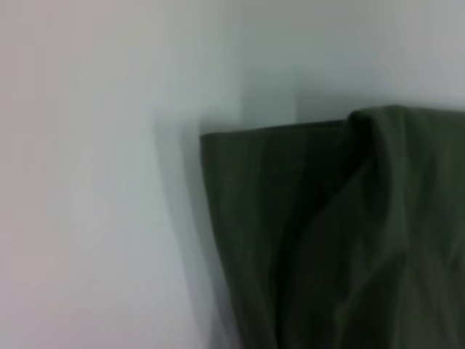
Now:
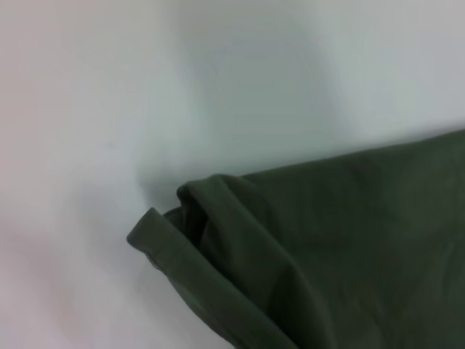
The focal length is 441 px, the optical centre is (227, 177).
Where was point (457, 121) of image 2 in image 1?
out of view
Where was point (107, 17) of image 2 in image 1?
out of view
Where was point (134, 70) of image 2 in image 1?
out of view
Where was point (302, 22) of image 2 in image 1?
out of view
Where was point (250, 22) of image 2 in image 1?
out of view
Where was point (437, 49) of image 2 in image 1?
out of view
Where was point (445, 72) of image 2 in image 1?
out of view
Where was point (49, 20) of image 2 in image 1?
out of view
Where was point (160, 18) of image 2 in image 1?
out of view
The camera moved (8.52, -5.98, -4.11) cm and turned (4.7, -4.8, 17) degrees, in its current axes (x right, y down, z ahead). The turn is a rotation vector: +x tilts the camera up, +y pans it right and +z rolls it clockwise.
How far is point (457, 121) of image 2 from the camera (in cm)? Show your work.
In image 1: out of view, so can't triangulate
Estimated depth ≈ 38.5 cm
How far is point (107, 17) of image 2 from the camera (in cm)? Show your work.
In image 1: out of view, so can't triangulate
Estimated depth ≈ 28.9 cm
